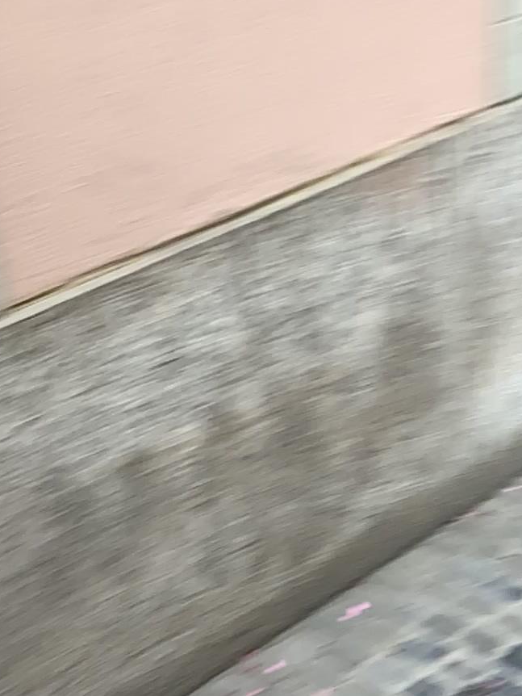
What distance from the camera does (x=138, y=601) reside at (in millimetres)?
2321

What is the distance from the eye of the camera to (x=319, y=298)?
8.42 feet

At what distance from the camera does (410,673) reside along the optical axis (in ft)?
8.21

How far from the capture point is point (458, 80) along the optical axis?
270cm

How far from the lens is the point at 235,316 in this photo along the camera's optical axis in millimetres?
2377

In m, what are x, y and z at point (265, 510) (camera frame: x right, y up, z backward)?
(0.01, -0.32, -2.55)

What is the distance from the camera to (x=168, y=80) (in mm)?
2151

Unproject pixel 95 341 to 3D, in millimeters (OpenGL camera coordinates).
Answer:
(-268, 12, -2111)

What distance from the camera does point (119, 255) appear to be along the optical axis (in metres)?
2.10

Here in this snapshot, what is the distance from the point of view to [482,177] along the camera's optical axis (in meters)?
2.93

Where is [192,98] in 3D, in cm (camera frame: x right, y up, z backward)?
(-12, 42, -221)

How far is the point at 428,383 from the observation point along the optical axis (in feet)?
9.49
